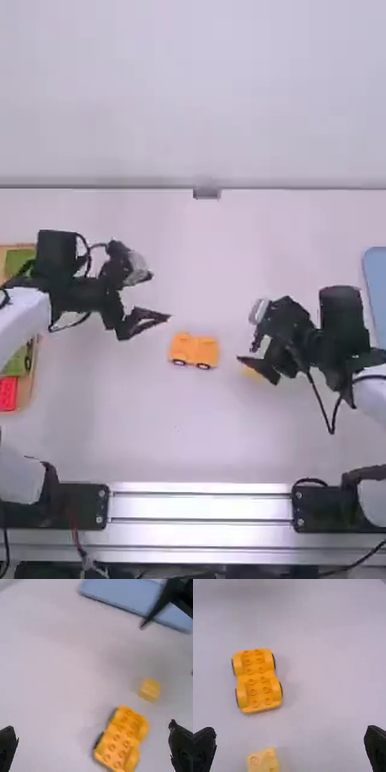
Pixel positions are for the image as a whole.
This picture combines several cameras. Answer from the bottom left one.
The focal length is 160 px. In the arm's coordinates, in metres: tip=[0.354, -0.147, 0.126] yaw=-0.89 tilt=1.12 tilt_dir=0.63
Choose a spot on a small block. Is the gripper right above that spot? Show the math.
Small block: at (149, 689)
Going straight down, the gripper lands at: (80, 770)
Gap right in the picture ≈ 0.126 m
Gap up in the picture ≈ 0.135 m
Picture right, in the arm's axes = (cos(yaw), sin(yaw)) = (cos(-0.89), sin(-0.89)) = (0.629, -0.777)
Picture up, in the arm's axes = (-sin(yaw), cos(yaw)) = (0.777, 0.629)
Move = gap right × picture right + gap up × picture up = 0.126 × (0.629, -0.777) + 0.135 × (0.777, 0.629) = (0.184, -0.013) m
New position = tip + move = (0.354, -0.147) + (0.184, -0.013) = (0.538, -0.160) m
Length of the move = √(0.184² + (-0.013)²) = 0.184 m
Lined up (within 0.02 m)? 0.184 ≥ 0.02, so no
